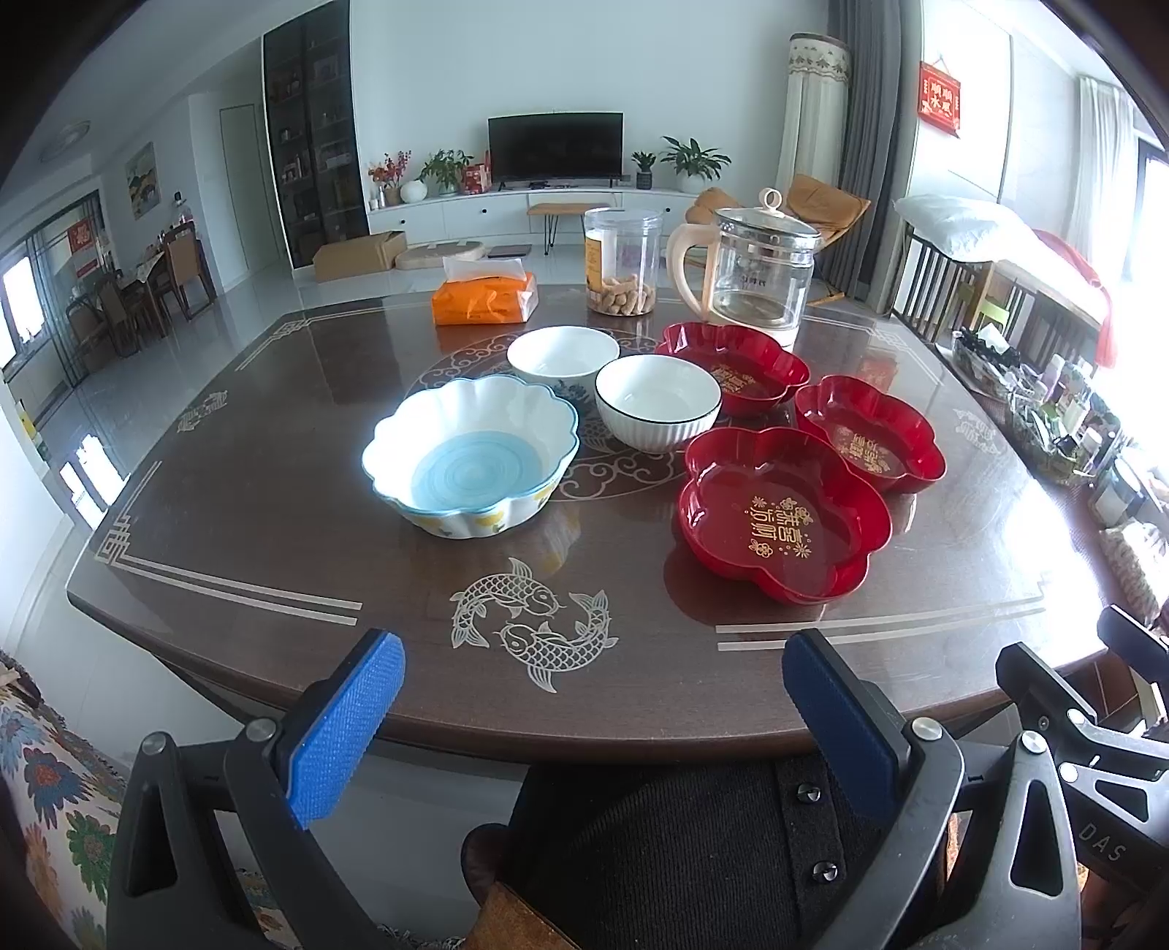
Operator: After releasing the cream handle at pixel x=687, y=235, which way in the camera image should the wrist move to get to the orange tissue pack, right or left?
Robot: Left.
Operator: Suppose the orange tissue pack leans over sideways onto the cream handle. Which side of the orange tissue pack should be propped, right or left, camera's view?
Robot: Right.
